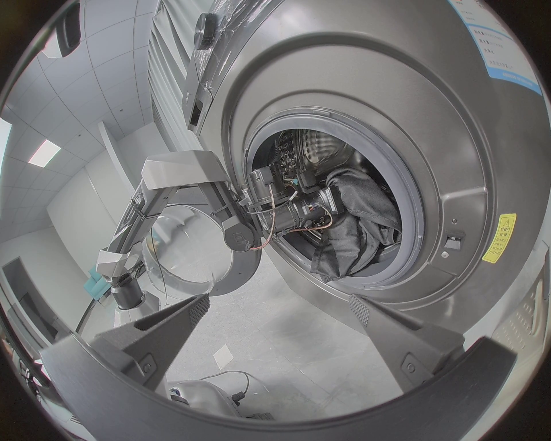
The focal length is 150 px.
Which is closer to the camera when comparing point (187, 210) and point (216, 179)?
point (216, 179)

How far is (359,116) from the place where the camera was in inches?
3.96

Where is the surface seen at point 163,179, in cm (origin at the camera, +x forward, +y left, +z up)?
(20.9, 18.7, 6.8)

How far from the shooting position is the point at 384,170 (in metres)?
0.112

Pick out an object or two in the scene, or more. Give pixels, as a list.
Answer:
- garment (361,224)

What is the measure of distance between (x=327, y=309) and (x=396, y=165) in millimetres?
530

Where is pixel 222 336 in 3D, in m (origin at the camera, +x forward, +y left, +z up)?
(0.595, 0.260, -0.572)

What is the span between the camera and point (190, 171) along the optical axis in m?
0.216

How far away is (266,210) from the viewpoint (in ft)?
0.806

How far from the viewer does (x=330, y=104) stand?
0.361 ft

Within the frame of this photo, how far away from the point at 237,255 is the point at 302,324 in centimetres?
39.1

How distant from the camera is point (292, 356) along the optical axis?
0.419 meters

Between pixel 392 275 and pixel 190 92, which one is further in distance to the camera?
pixel 190 92

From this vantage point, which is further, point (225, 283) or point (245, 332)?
point (245, 332)

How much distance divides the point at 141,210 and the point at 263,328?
0.632 m

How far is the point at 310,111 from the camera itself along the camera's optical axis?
12.6 centimetres

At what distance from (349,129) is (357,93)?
32mm

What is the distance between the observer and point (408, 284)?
0.155 m
